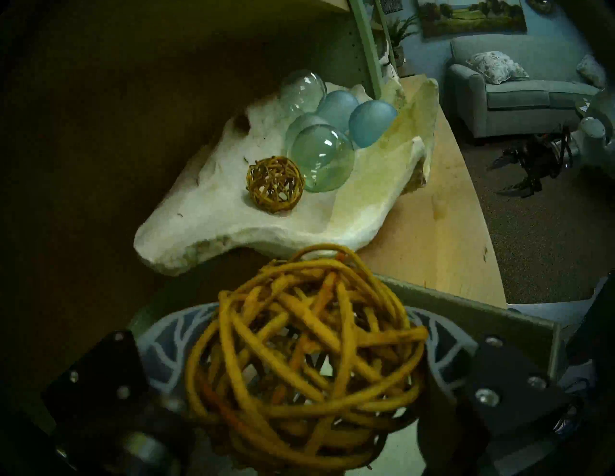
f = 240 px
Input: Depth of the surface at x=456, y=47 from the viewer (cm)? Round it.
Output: ~185 centimetres
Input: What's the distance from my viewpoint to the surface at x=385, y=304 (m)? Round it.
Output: ~0.08 metres
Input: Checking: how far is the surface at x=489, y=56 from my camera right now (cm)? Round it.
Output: ~154 centimetres
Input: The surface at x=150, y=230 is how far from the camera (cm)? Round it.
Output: ~22 centimetres
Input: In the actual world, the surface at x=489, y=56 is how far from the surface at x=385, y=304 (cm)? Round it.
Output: ~267 centimetres
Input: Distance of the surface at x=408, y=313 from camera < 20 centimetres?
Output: yep
